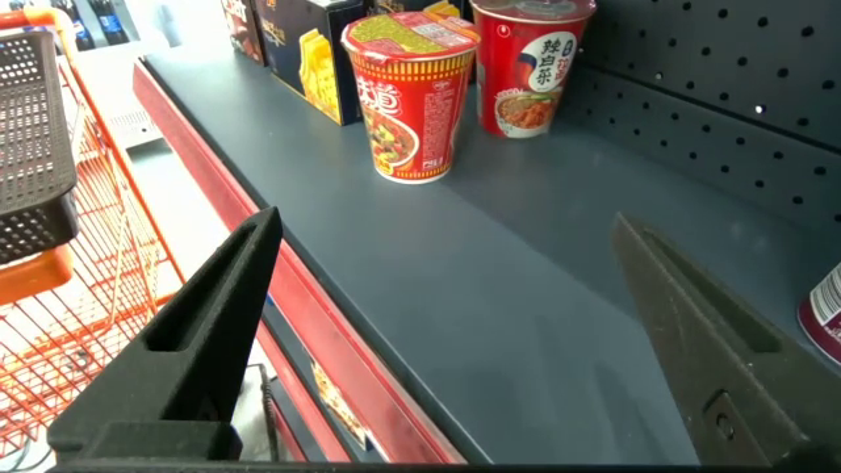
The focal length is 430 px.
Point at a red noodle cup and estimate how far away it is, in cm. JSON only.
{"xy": [410, 47], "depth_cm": 30.7}
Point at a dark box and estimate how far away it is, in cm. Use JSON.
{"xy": [302, 24], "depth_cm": 40.9}
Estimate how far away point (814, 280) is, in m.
0.281
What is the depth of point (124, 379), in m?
0.069
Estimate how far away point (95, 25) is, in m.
1.564
